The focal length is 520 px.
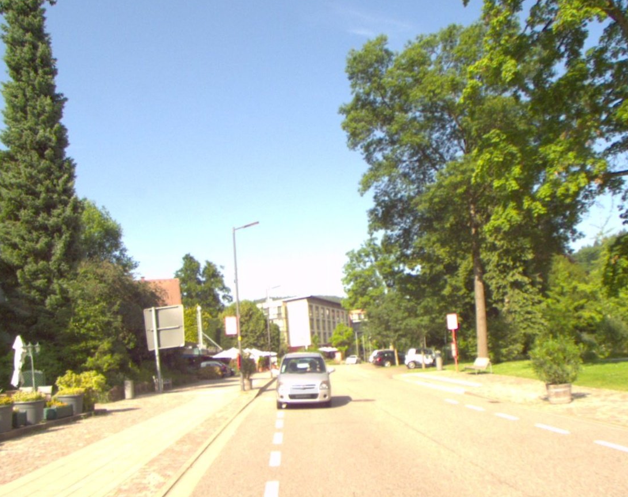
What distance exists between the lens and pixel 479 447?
850 centimetres

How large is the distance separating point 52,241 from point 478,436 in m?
20.9

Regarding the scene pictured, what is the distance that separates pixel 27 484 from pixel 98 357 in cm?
1402

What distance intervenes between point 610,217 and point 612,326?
39.0ft

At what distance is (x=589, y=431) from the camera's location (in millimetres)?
9801

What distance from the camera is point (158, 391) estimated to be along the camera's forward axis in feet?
84.2

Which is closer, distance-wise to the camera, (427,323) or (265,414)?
(265,414)

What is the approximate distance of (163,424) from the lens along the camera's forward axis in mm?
13021

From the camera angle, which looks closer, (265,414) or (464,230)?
(265,414)

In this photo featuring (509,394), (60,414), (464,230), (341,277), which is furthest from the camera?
(341,277)

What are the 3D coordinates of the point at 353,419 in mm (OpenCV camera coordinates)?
(947, 4255, 12552)

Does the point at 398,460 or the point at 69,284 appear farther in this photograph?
the point at 69,284

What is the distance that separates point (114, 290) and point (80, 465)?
23981 millimetres

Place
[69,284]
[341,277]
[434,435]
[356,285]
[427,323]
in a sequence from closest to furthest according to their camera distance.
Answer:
[434,435], [69,284], [427,323], [356,285], [341,277]

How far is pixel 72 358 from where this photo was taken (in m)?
20.0

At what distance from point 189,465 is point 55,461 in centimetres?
276

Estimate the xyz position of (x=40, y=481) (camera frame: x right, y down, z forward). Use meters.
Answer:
(-4.09, 3.41, 7.03)

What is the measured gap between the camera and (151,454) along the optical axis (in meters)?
8.88

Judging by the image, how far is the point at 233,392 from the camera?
22883mm

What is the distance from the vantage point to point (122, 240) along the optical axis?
38661 mm

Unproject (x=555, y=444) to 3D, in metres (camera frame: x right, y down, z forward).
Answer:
(4.08, 3.33, 8.68)

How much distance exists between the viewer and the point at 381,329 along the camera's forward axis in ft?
158

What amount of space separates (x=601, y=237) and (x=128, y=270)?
4055 cm
